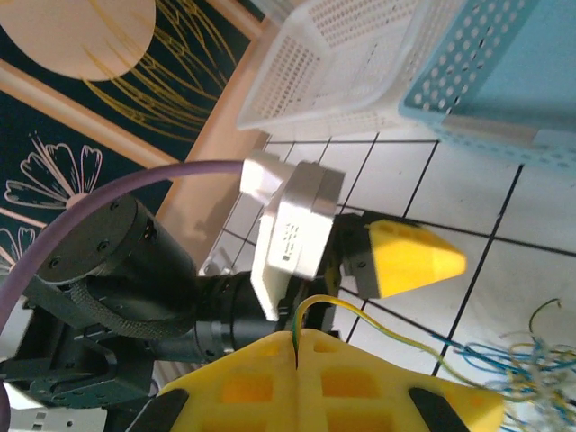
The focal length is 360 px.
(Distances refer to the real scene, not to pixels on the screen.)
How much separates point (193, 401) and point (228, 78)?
77.8cm

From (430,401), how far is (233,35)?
32.07 inches

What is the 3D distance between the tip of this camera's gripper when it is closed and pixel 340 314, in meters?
0.33

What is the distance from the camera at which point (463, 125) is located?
28.7 cm

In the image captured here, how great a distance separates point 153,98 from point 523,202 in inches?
25.16

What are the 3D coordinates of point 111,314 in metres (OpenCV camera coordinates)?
(-0.086, 0.046, 0.171)

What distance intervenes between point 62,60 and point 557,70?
2.308ft

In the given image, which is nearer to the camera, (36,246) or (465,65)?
(36,246)

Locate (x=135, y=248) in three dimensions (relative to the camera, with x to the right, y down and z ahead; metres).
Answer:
(-0.071, 0.014, 0.164)

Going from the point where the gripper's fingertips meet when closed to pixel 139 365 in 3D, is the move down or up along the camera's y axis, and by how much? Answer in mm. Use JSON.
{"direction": "down", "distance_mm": 59}

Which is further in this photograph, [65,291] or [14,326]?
[14,326]

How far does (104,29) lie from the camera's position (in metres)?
0.62

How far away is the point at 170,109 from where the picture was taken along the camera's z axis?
705 mm

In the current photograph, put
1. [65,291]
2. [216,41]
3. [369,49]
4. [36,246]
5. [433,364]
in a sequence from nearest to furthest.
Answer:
1. [36,246]
2. [65,291]
3. [433,364]
4. [369,49]
5. [216,41]

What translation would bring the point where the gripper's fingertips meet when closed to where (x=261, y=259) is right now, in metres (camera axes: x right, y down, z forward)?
(-0.014, -0.016, 0.071)

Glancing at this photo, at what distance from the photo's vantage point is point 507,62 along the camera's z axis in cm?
37.7

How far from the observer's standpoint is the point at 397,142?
0.46 meters

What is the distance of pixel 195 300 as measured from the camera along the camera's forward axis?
8.20 inches

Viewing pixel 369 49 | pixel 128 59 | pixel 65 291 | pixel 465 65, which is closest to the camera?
pixel 65 291

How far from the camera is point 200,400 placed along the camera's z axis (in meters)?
0.06

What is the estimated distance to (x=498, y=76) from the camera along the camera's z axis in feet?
1.24

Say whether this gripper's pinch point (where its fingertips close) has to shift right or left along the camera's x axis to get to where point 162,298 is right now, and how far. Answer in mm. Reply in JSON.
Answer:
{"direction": "left", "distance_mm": 67}

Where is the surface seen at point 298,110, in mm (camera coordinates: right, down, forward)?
(20, -206, 669)

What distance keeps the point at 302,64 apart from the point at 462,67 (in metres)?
0.36

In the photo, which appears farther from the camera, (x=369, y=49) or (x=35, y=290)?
(x=369, y=49)

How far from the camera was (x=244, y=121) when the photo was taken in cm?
61.8

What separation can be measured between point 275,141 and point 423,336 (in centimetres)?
49.1
